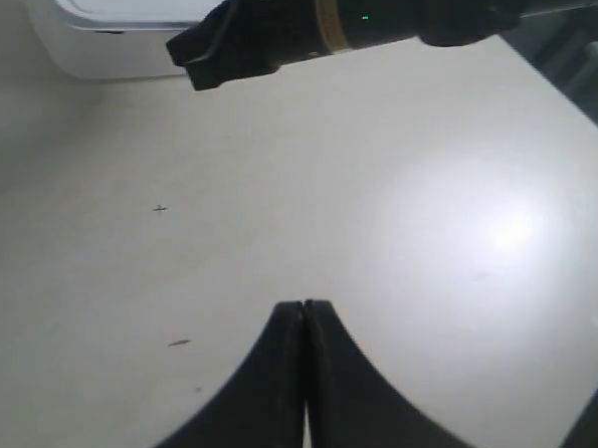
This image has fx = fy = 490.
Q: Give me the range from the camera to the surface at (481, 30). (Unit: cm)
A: That's 24.0 centimetres.
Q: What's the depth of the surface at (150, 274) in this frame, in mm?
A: It's 337 millimetres away.
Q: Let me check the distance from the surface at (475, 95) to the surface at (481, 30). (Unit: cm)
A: Around 48.7 centimetres, point to point.
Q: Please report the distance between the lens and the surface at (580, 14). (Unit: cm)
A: Around 172.4 centimetres.
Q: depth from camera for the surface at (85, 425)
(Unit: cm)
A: The depth is 27.1 centimetres.
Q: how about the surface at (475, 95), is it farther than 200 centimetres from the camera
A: no
